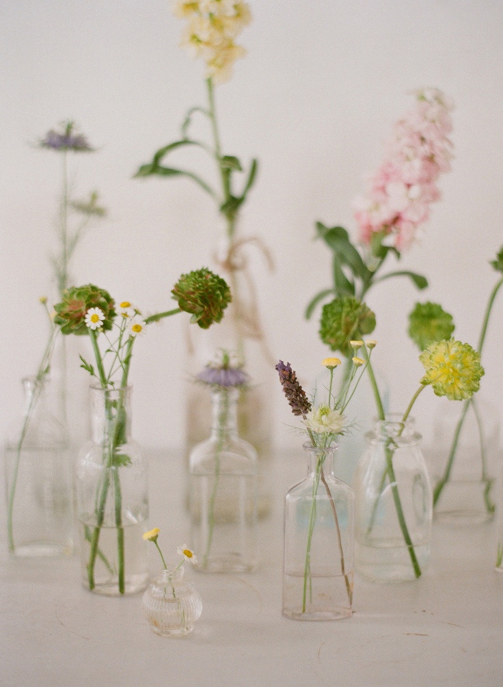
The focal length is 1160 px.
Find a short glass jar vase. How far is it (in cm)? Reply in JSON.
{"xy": [171, 603], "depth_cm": 71.2}
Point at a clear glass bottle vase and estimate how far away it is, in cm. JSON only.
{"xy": [253, 361], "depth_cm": 92.7}
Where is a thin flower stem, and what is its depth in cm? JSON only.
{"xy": [23, 432], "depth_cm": 83.4}
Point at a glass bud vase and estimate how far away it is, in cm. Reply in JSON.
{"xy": [111, 500], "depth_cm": 76.4}
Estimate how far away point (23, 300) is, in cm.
106.5
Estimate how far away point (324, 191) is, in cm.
105.7
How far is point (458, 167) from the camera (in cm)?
105.1
